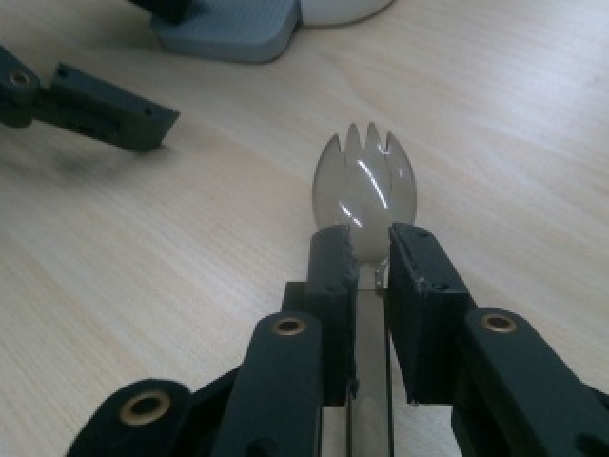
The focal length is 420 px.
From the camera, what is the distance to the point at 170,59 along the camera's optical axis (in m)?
0.207

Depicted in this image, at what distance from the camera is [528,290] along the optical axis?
13.0 cm

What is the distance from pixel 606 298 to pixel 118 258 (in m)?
0.162

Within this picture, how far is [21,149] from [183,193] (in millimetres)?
74

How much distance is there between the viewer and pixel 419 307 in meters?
0.072

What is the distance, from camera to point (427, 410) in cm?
10.6

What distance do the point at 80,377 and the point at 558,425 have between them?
0.403 feet

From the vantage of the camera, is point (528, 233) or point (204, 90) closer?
point (528, 233)

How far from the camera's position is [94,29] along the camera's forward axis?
0.224m

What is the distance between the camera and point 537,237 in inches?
5.54

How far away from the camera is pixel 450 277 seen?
7.4 centimetres

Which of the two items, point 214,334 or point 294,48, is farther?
point 294,48

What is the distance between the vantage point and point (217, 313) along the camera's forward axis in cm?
13.2

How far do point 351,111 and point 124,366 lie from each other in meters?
0.130

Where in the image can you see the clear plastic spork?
[364, 187]

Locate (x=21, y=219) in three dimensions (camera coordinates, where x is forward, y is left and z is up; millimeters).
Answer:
(156, 102, 3)

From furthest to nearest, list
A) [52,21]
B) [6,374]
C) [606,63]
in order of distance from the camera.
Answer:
1. [52,21]
2. [606,63]
3. [6,374]

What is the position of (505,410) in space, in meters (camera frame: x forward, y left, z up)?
(0.052, -0.026, -0.024)
